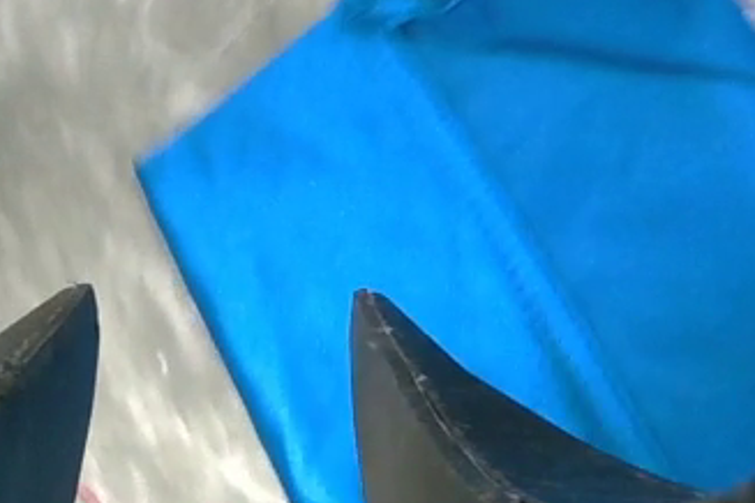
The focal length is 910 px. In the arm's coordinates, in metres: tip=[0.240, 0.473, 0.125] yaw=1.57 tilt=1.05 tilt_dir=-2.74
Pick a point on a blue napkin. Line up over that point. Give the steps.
Blue napkin: at (564, 153)
Where the gripper would land: (469, 286)
Gap right in the image ≈ 0.025 m
Gap up in the image ≈ 0.034 m
Image right, in the arm's axes = (cos(yaw), sin(yaw)) = (cos(1.57), sin(1.57)) = (0.001, 1.000)
Image up, in the arm's axes = (-sin(yaw), cos(yaw)) = (-1.000, 0.001)
Move = gap right × image right + gap up × image up = 0.025 × (0.001, 1.000) + 0.034 × (-1.000, 0.001) = (-0.034, 0.025) m
Target = tip + move = (0.240, 0.473) + (-0.034, 0.025) = (0.206, 0.498) m
Distance to move = √((-0.034)² + 0.025²) = 0.042 m
Lined up to begin with (within 0.02 m)? 0.042 ≥ 0.02, so no
